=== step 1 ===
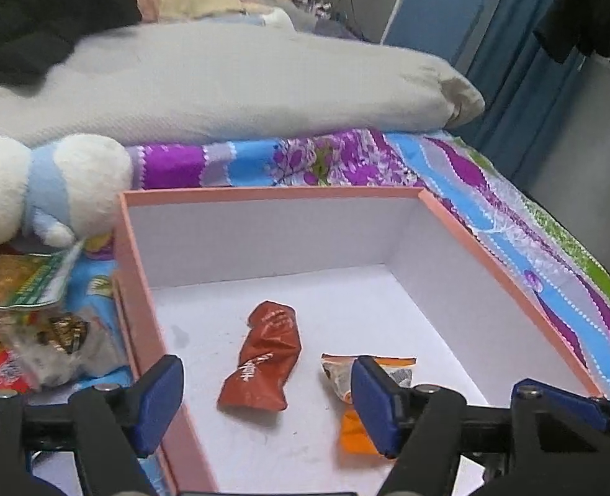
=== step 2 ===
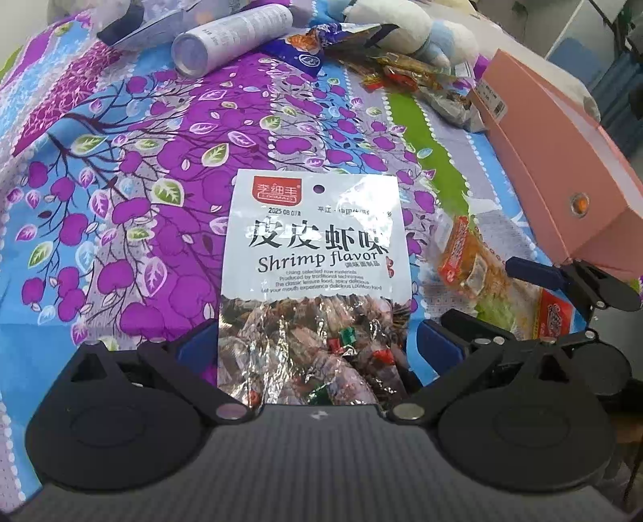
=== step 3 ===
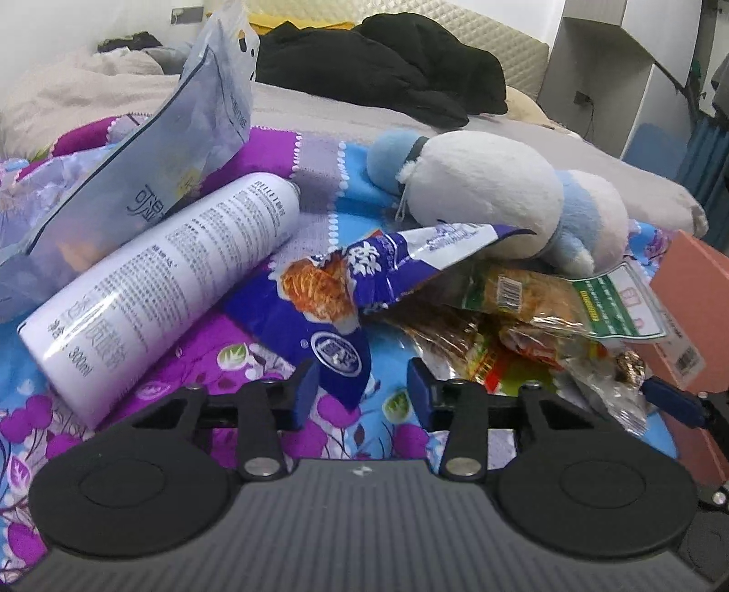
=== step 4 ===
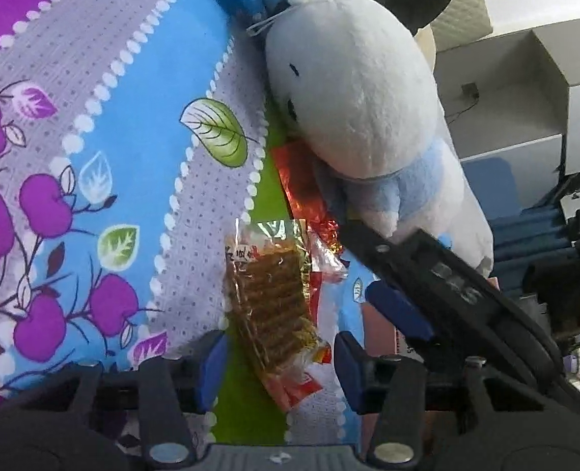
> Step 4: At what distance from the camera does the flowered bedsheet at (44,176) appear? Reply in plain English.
About 9.9cm from the camera.
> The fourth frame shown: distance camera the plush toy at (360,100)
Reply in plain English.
It's roughly 19.9cm from the lens.
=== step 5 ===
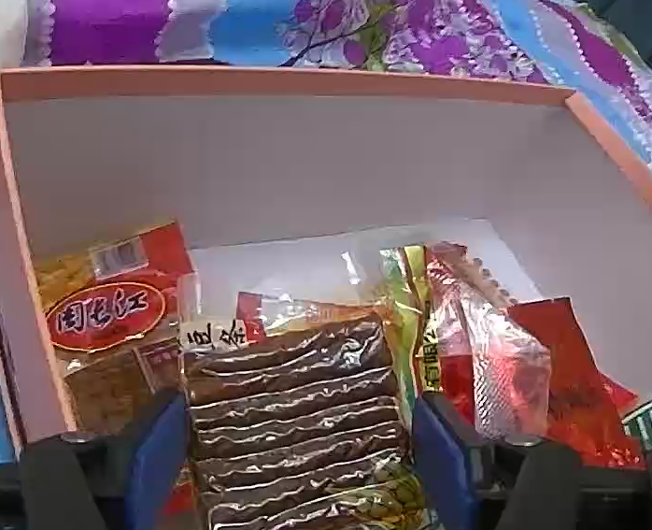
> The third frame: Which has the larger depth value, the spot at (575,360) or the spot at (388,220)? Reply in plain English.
The spot at (388,220) is further away.
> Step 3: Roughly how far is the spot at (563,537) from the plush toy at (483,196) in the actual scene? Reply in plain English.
It comes to 21.5cm.
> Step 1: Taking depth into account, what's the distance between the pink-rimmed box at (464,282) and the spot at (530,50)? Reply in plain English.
That's roughly 213.6cm.
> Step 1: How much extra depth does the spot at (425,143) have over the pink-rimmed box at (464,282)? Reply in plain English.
The gap is 44.8cm.
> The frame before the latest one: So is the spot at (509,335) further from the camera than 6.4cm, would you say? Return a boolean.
True
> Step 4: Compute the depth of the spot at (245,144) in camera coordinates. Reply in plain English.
The spot at (245,144) sits about 20.3cm away.
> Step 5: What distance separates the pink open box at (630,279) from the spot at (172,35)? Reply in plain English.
About 32.1cm.
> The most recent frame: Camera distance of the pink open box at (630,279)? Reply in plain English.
It's roughly 38.7cm from the lens.
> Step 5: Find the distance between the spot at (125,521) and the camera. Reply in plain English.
The depth is 9.5cm.
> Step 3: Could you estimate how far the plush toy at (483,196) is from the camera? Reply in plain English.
It's 21.9cm away.
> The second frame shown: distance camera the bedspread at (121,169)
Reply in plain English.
Maybe 17.2cm.
